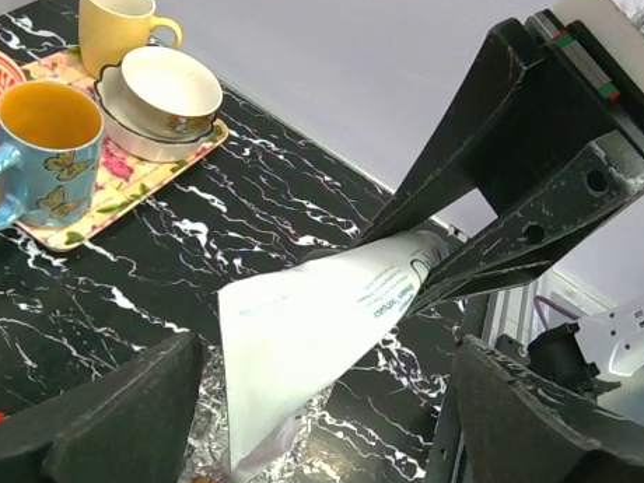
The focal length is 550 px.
1. How much depth separates the point at column 563, row 52 from the point at column 354, row 171? [mm] Tell me briefly.
The point at column 354, row 171 is farther by 625 mm.
